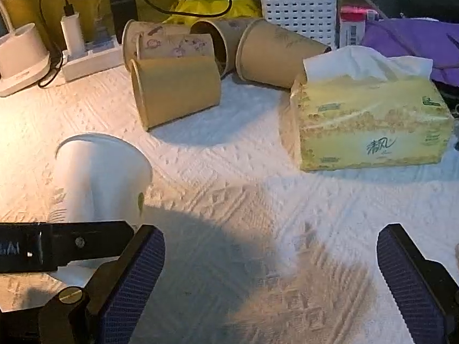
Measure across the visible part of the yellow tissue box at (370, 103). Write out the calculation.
Actual size: about 9.4 cm
Edge pixels: (367, 47), (375, 167)
Size in the image = sqrt((375 - 367)^2 + (167 - 47)^2) = 120 px
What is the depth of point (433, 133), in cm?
22.8
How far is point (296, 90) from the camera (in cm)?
26.8
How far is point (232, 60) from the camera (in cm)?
35.8
